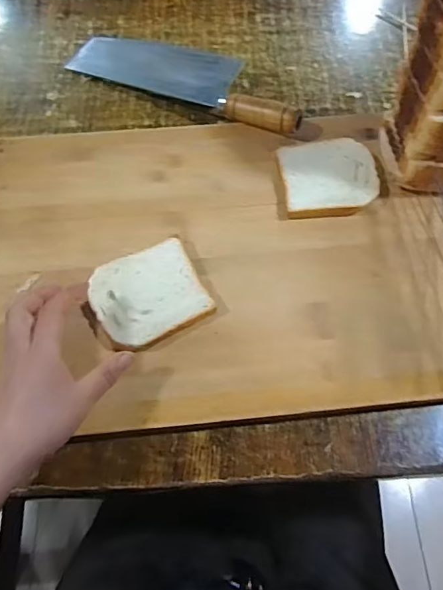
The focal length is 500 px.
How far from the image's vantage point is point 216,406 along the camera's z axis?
0.446 meters

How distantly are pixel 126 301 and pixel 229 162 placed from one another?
20.3 cm

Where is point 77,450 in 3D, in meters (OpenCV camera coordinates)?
(-0.125, 0.134, 0.445)

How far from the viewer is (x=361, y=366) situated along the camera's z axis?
452 mm

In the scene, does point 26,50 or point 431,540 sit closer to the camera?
point 26,50

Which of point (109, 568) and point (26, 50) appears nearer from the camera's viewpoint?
point (109, 568)

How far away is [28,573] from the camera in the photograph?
3.401 ft

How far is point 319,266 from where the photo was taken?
0.494 m

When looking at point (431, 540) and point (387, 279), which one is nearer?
point (387, 279)

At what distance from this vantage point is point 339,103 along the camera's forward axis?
0.616 m

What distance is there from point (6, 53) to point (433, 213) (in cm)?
58.4

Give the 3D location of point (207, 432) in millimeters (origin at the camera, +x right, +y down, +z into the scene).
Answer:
(-12, 121, 449)

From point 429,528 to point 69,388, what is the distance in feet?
3.087

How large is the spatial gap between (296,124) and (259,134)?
0.158 ft

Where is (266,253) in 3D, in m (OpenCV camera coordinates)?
(0.047, -0.043, 0.507)

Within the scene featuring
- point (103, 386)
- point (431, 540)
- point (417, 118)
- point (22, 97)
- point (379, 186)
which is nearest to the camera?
point (103, 386)

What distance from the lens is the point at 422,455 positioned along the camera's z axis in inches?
17.07

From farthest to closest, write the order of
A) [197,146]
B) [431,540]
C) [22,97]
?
[431,540] > [22,97] > [197,146]

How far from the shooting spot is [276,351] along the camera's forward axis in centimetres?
46.3

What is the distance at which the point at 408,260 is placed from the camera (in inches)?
19.53

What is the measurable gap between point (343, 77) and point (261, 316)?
366 mm

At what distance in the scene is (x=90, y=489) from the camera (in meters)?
0.437

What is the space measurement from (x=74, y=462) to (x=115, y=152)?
328 millimetres
